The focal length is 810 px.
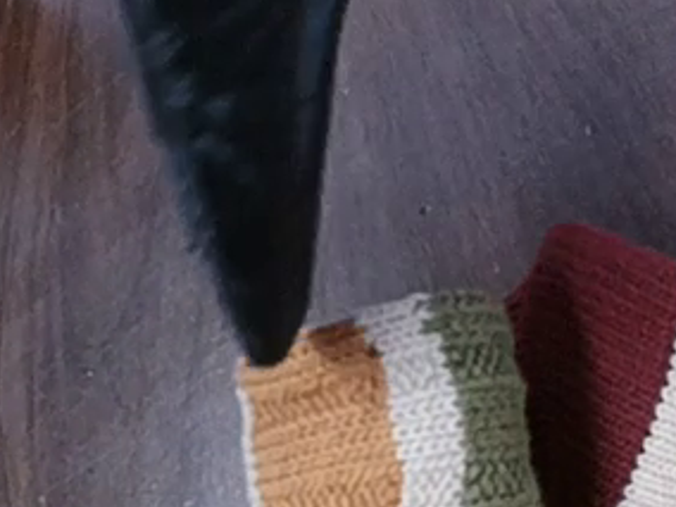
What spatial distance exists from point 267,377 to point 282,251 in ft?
0.082

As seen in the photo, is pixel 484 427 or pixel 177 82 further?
pixel 484 427

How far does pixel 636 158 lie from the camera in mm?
128

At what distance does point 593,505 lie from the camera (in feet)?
0.309

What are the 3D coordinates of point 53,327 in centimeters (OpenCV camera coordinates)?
(-6.5, 1.7, 17.7)

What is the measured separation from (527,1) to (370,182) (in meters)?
0.051

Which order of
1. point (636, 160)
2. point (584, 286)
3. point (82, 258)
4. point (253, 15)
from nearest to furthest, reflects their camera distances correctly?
point (253, 15)
point (584, 286)
point (636, 160)
point (82, 258)

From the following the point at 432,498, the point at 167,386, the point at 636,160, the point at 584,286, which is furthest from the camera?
the point at 167,386

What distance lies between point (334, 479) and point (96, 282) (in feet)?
0.367

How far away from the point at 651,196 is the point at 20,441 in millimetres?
136

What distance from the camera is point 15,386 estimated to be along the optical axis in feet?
0.569

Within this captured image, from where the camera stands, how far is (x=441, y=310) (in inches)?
3.26

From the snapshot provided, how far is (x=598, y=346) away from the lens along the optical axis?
0.319ft

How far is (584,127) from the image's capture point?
0.446 ft

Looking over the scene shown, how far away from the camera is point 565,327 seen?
100mm

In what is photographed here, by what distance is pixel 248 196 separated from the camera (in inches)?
2.44

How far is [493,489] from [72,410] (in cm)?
11.0

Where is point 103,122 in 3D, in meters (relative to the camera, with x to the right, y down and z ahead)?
(-0.063, -0.035, 0.210)

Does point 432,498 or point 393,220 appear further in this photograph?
point 393,220

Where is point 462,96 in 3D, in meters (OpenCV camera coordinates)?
(0.024, -0.030, 0.153)

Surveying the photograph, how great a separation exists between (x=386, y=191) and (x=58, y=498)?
89 millimetres

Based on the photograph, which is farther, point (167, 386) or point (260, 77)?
point (167, 386)

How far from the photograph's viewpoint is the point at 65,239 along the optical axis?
191 mm
